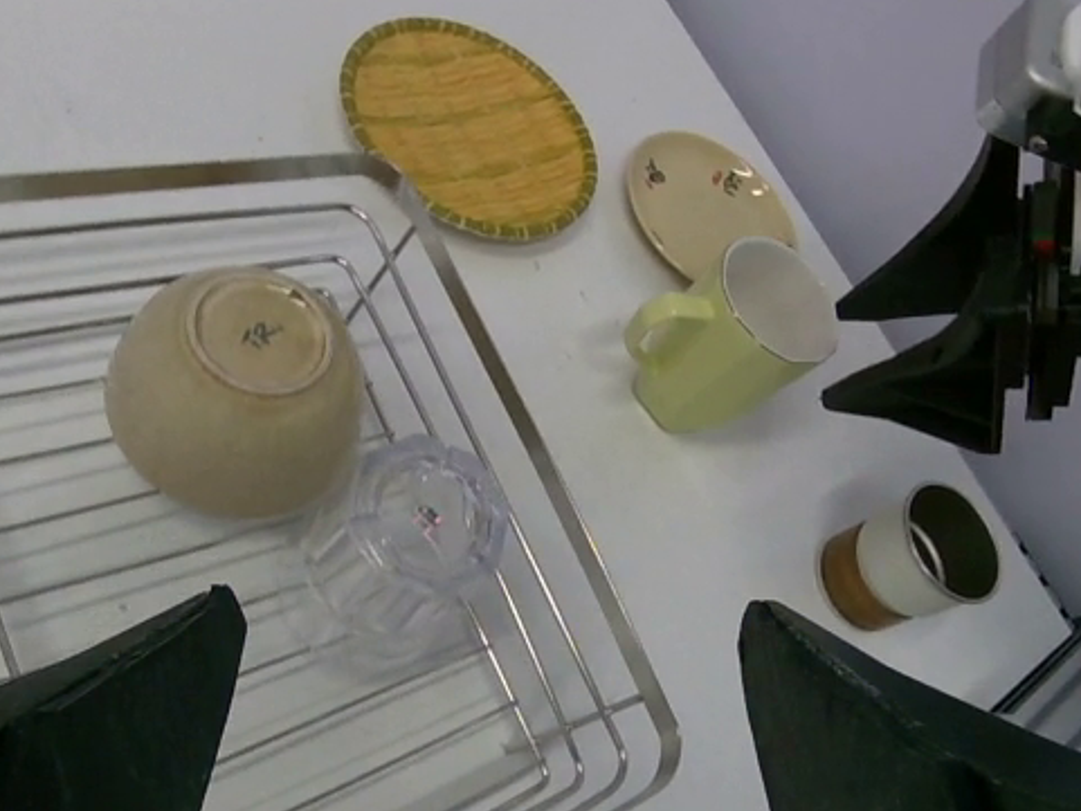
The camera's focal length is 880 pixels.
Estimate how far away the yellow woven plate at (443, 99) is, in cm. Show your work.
Real span ≈ 18.1 cm
Opposite edges: (369, 30), (572, 221)
Apparent span = √((572 − 369)² + (221 − 30)²) = 279 px
Distance from the camera = focal length × real span ÷ apparent span = 880 × 18.1 ÷ 279 = 57.1 cm
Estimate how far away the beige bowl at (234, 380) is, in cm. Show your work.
Real span ≈ 10.8 cm
Opposite edges: (106, 393), (362, 393)
Apparent span = 362 − 106 = 256 px
Distance from the camera = focal length × real span ÷ apparent span = 880 × 10.8 ÷ 256 = 37.1 cm
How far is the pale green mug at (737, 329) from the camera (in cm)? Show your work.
Real span ≈ 12.7 cm
Opposite edges: (637, 399), (815, 276)
Apparent span = √((815 − 637)² + (399 − 276)²) = 216 px
Distance from the camera = focal length × real span ÷ apparent span = 880 × 12.7 ÷ 216 = 51.7 cm
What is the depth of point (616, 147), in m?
0.660
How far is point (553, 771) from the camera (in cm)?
44.4
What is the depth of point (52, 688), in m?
0.099
